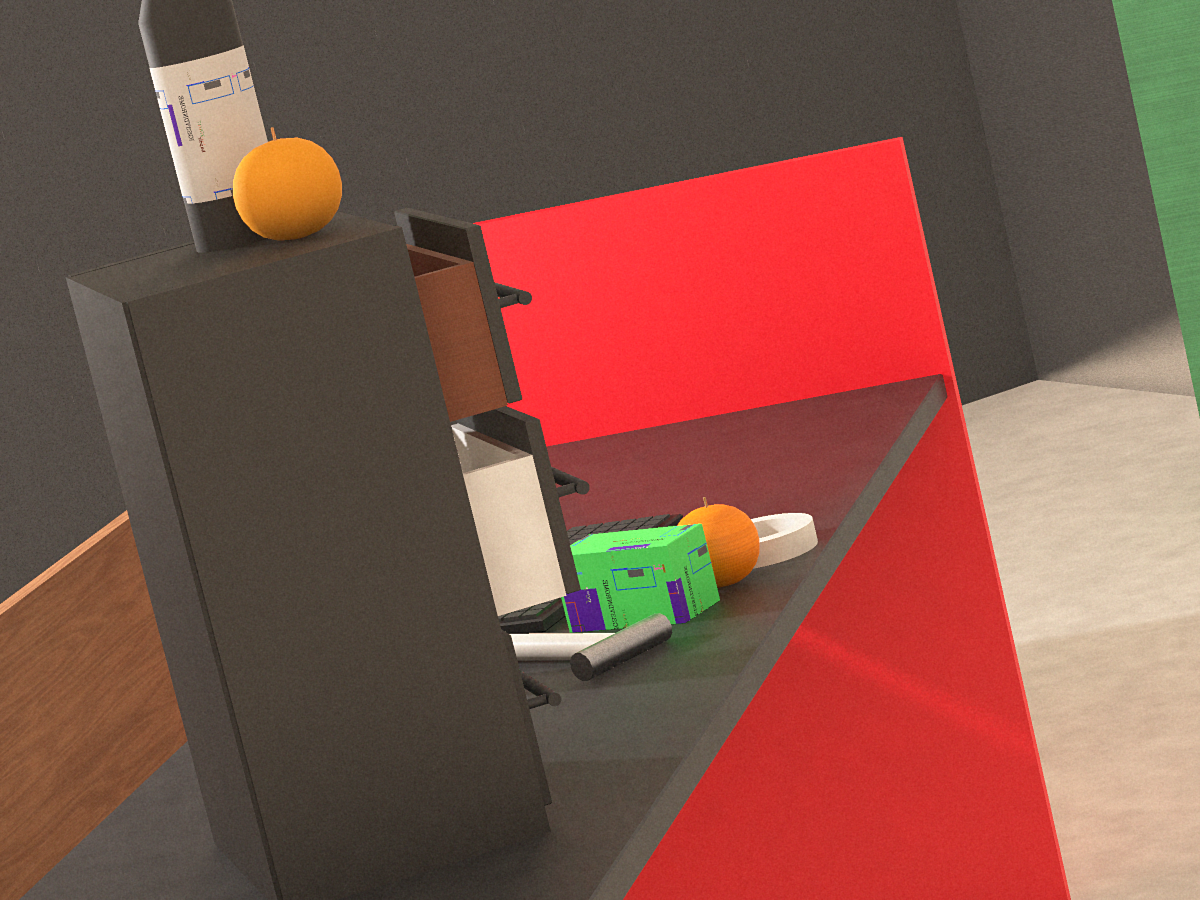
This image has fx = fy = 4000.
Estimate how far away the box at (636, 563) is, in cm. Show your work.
True size ≈ 8.7 cm
Opposite edges: (633, 530), (642, 619)
Size in pixels = √((642 - 633)² + (619 - 530)²) = 89 px
Depth = focal length · true size / size in pixels = 4000 · 8.7 / 89 = 391.0 cm
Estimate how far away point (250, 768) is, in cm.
303.5
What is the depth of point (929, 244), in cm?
761.1
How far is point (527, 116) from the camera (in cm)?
723.2
